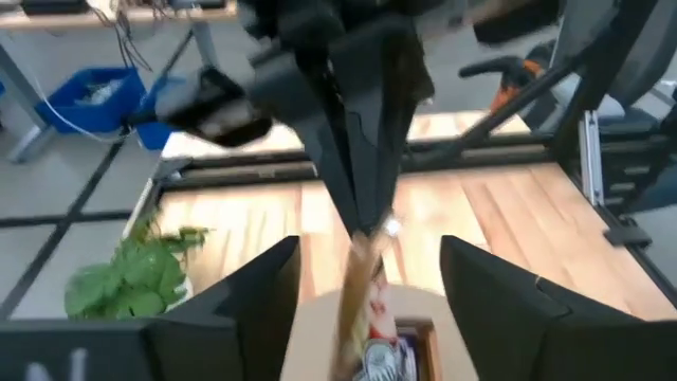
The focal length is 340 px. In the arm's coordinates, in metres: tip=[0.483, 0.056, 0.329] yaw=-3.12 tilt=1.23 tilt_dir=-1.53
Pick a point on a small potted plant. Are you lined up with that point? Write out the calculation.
Small potted plant: at (130, 287)
Where the gripper would land if it went straight down: (373, 266)
Gap right in the image ≈ -0.234 m
Gap up in the image ≈ 0.130 m (as if seen from straight overhead; perspective puts the point's pixel below the landing spot)
Image right, in the arm's axes = (cos(yaw), sin(yaw)) = (cos(-3.12), sin(-3.12)) = (-1.000, -0.022)
Image up, in the arm's axes = (-sin(yaw), cos(yaw)) = (0.022, -1.000)
Move = gap right · image right + gap up · image up = -0.234 · (-1.000, -0.022) + 0.130 · (0.022, -1.000) = (0.237, -0.125) m
Goal = tip + move = (0.483, 0.056) + (0.237, -0.125) = (0.720, -0.069) m
Distance to move = √(0.237² + (-0.125)²) = 0.268 m
Lined up (within 0.02 m)? 0.268 ≥ 0.02, so no
